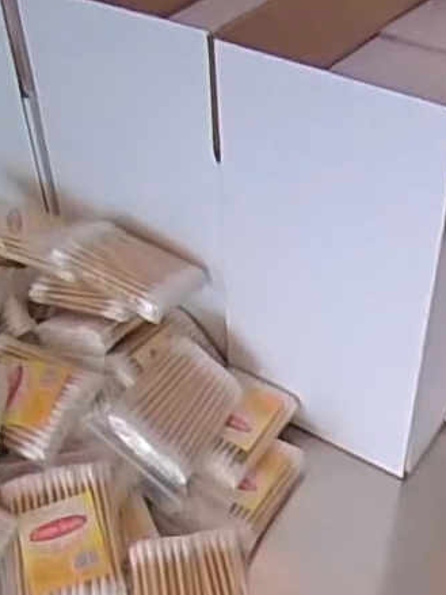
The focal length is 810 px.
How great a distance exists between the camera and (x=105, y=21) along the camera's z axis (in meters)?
0.413

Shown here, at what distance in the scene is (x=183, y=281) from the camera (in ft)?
1.528

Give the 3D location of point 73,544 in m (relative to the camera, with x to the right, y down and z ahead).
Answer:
(-0.074, 0.123, 0.408)

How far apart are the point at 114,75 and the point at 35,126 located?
8.6 centimetres

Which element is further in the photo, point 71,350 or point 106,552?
point 71,350

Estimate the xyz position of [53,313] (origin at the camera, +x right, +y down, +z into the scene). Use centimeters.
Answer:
(-10.3, 1.0, 50.3)

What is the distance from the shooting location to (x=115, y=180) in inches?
19.27

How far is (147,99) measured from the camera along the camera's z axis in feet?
1.423

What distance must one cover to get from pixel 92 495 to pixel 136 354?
8.9 cm

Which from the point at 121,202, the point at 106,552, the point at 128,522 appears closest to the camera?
the point at 106,552

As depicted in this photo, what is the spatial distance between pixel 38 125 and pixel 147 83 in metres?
0.100

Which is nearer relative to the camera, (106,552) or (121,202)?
(106,552)

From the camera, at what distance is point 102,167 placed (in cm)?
48.8

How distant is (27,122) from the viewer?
0.500m

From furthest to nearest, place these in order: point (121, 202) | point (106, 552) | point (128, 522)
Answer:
point (121, 202), point (128, 522), point (106, 552)

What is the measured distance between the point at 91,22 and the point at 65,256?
12.6 cm

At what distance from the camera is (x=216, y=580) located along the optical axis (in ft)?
1.332

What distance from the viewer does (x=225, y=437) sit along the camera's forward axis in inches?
18.45

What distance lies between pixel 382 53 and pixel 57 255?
0.746 ft

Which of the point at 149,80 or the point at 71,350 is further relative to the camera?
the point at 71,350

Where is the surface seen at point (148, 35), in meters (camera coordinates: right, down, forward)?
(-0.036, -0.127, 0.401)

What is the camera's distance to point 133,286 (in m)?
0.453

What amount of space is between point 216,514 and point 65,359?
0.120 metres
